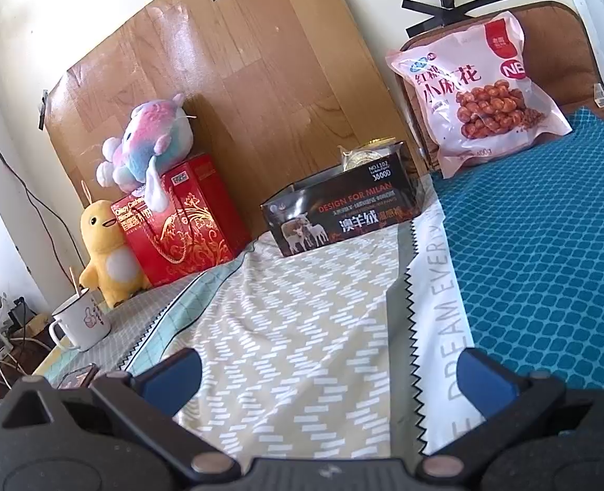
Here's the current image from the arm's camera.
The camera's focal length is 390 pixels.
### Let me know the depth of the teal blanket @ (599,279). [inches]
The depth is 8.2 in.

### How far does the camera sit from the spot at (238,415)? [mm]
The camera is 273 mm from the spot at (238,415).

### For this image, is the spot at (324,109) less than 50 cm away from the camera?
no

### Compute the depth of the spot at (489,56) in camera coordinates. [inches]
19.6 in.

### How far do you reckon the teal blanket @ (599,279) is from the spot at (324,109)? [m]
Roughly 0.543 m in a straight line.

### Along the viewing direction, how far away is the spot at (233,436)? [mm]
That's 252 mm.

